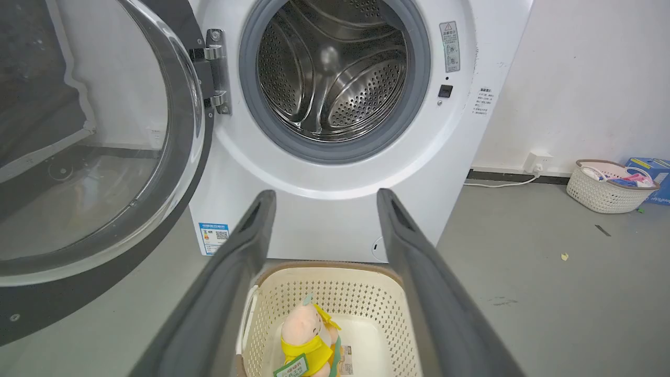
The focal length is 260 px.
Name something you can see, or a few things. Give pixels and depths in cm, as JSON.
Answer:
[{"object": "door", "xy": [52, 309], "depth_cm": 27.4}]

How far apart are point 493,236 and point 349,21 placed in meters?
0.826

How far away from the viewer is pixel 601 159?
1.141 m

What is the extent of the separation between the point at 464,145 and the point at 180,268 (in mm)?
740

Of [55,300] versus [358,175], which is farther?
[358,175]

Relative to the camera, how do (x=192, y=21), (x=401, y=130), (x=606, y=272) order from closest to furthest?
(x=192, y=21) < (x=401, y=130) < (x=606, y=272)

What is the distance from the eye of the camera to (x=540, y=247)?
836 millimetres

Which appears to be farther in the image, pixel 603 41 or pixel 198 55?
pixel 603 41

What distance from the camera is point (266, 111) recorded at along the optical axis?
485 millimetres

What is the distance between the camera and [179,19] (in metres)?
0.329

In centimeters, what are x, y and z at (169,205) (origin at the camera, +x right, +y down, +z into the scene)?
(-19.1, 2.7, 29.7)

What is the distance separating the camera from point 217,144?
498 mm

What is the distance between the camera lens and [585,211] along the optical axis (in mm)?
1035

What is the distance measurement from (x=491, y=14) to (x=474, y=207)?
2.570 feet

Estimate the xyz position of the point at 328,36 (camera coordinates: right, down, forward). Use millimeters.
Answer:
(-9, -412, 711)

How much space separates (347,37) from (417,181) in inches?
18.35

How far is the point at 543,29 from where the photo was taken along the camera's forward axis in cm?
85.6

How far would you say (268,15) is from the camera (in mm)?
401
